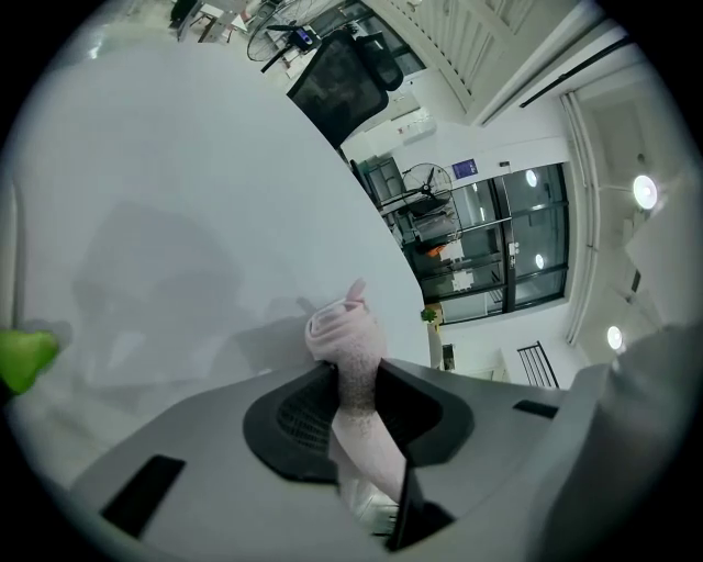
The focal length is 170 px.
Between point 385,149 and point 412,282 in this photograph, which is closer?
point 412,282

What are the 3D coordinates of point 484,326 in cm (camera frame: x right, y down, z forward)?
(345.3, 117.2, 351.0)

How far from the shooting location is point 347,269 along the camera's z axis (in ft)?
0.830

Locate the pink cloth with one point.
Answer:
(354, 380)

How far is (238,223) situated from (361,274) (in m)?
0.209

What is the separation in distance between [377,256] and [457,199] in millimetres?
3530

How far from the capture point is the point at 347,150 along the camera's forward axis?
2.411 m

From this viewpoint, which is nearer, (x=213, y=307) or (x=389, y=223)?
(x=213, y=307)

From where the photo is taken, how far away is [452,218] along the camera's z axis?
2.871 metres

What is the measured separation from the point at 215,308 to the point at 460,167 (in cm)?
368.7

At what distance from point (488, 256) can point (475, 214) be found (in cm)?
103.4

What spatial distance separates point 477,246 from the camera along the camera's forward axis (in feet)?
10.203

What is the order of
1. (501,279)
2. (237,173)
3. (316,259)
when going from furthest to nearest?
1. (501,279)
2. (316,259)
3. (237,173)

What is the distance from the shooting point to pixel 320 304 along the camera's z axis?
182 mm

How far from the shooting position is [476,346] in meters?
3.810

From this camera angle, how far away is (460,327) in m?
3.822

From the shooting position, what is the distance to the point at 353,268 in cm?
27.0

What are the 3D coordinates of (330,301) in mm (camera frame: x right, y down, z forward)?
(-25, 24, 199)
